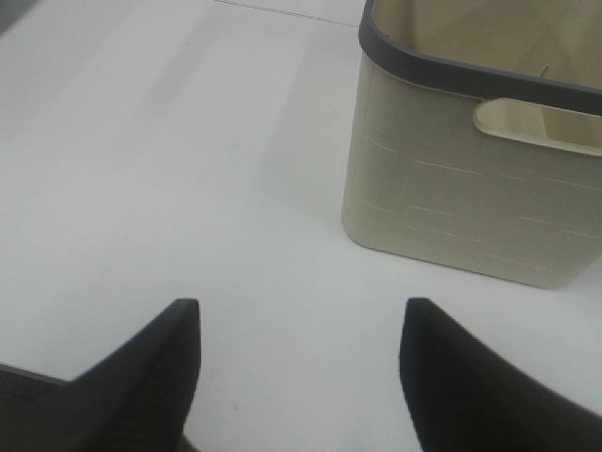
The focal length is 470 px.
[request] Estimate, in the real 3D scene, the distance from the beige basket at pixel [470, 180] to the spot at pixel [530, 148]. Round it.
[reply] approximately 4cm
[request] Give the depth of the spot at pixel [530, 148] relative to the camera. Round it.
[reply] approximately 28cm
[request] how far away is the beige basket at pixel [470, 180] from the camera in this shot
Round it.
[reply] approximately 32cm
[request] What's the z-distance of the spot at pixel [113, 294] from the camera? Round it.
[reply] approximately 39cm
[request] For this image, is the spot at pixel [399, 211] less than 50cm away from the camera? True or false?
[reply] true
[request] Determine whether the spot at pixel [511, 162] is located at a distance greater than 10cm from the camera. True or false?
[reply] true
